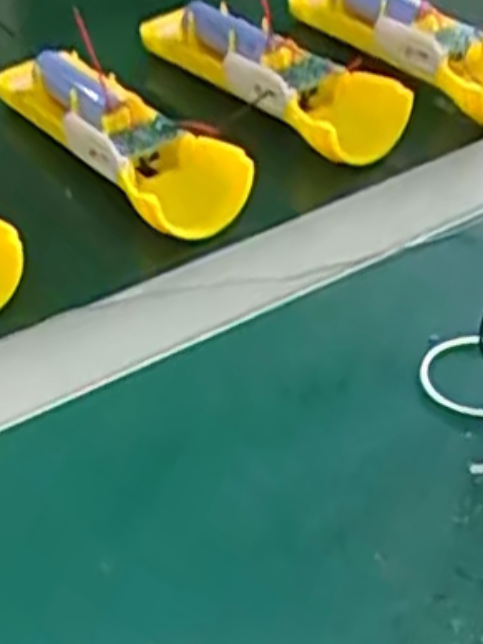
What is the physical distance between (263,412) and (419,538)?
75mm

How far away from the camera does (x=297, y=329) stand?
1.272 feet

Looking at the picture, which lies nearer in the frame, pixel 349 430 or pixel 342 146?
pixel 349 430

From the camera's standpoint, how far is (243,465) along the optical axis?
13.56 inches

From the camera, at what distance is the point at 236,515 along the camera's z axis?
33.1 centimetres

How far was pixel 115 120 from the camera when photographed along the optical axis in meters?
0.470

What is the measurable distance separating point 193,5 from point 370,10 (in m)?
0.092

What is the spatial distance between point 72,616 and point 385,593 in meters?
0.096

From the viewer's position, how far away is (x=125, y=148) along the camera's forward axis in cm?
45.3

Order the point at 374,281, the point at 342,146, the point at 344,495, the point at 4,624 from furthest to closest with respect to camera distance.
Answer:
the point at 342,146
the point at 374,281
the point at 344,495
the point at 4,624

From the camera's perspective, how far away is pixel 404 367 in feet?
1.234

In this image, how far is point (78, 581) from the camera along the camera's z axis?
312 mm

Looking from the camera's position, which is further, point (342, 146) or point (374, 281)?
point (342, 146)

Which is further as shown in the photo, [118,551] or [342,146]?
[342,146]

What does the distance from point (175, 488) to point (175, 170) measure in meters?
0.177

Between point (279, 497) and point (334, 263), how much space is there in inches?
4.68

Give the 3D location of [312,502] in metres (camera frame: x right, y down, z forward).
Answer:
(0.024, 0.059, 0.333)

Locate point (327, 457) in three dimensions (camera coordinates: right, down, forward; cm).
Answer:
(3.0, 4.6, 34.6)

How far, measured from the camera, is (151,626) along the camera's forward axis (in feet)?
0.988

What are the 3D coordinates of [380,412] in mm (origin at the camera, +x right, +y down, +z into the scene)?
(50, 32, 361)

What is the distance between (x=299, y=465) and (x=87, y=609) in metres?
0.087

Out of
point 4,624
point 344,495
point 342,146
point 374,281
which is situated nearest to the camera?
point 4,624

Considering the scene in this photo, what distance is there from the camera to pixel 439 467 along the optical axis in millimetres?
339
